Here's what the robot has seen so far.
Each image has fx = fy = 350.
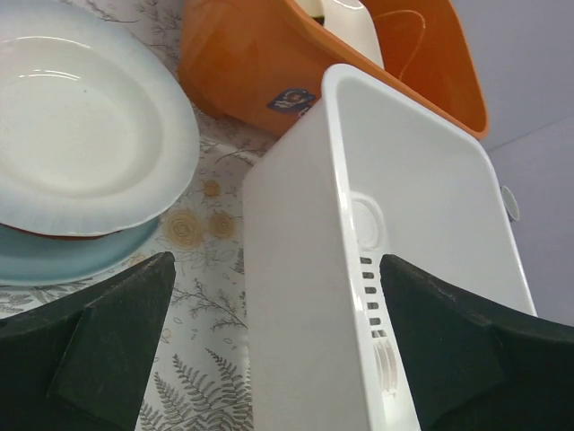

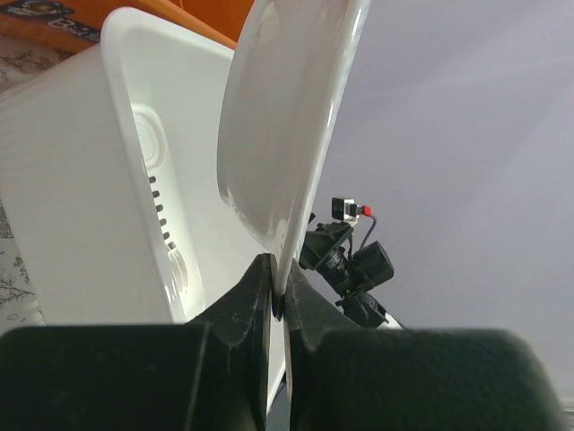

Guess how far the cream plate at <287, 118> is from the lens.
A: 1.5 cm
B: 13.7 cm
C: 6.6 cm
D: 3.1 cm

B

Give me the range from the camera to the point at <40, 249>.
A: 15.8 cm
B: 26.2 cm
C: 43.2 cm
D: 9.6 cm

B

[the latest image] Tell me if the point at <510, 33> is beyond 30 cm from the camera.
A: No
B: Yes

B

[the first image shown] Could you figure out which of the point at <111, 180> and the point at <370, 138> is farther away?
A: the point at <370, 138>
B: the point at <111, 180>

A

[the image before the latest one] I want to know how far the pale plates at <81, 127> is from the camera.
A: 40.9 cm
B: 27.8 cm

B

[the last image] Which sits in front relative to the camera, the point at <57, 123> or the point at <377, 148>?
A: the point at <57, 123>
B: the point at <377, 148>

A

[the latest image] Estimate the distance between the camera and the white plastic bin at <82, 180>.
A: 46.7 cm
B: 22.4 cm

B

